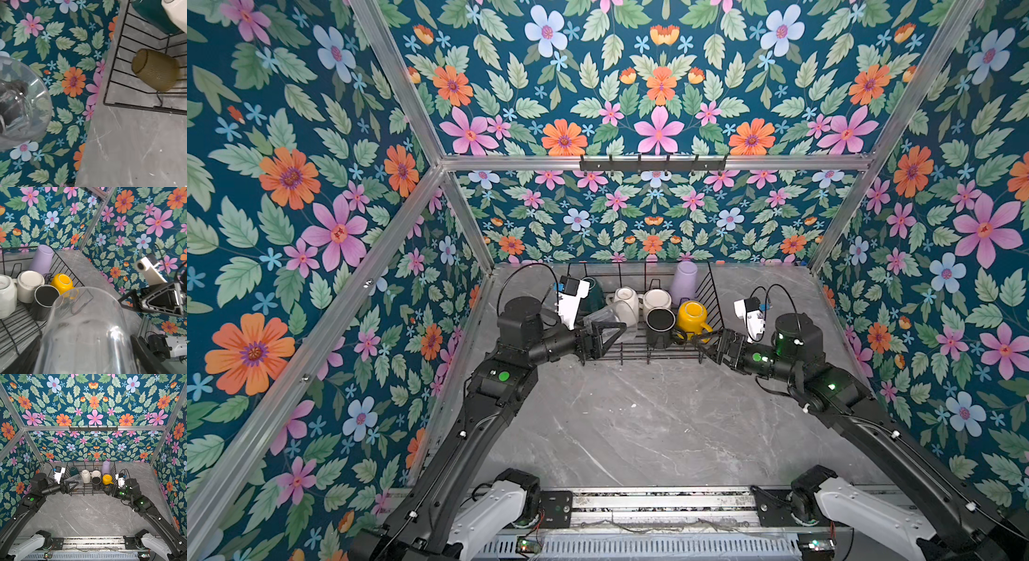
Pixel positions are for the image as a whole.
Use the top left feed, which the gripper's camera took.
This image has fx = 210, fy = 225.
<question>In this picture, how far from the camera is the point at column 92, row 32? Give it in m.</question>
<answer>Close to 0.85 m.</answer>
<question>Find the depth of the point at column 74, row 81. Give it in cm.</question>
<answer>Approximately 83 cm.</answer>
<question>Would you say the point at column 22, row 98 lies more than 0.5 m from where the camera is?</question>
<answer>no</answer>
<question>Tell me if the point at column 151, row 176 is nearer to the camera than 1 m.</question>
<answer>yes</answer>
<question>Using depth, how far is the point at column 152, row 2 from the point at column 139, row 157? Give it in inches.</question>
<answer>About 12 in apart.</answer>
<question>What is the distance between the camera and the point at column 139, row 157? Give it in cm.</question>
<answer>About 49 cm.</answer>
